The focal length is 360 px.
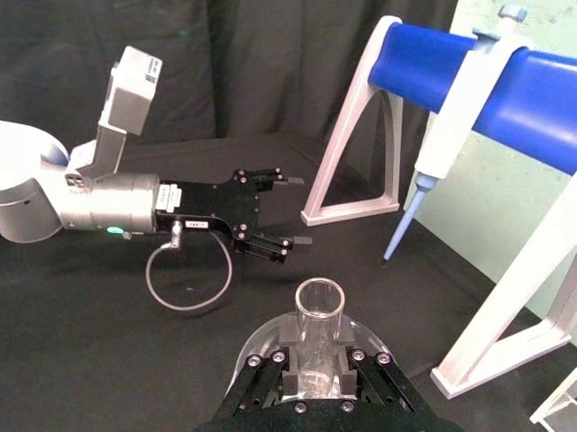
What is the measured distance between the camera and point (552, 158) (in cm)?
25.1

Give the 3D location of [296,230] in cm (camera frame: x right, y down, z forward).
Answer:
(1.2, 2.1, 51.2)

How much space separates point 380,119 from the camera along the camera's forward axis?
33.04 inches

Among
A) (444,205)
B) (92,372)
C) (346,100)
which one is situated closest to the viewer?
(92,372)

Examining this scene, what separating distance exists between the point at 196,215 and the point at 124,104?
0.128 metres

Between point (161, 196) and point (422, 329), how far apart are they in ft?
0.995

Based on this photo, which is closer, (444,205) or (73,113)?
(73,113)

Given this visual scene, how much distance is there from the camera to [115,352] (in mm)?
330

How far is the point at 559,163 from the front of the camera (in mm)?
247

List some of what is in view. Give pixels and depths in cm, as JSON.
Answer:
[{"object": "tube", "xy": [318, 324], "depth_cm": 13.4}]

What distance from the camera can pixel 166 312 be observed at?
0.372m

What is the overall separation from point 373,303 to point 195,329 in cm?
20.0

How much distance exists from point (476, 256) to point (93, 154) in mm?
811

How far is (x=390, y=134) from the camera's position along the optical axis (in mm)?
499

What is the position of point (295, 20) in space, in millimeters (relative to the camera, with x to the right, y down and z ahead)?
(14, -378, 678)

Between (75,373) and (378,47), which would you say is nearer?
(75,373)

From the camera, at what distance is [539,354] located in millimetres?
356

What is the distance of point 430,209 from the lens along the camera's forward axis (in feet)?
3.003
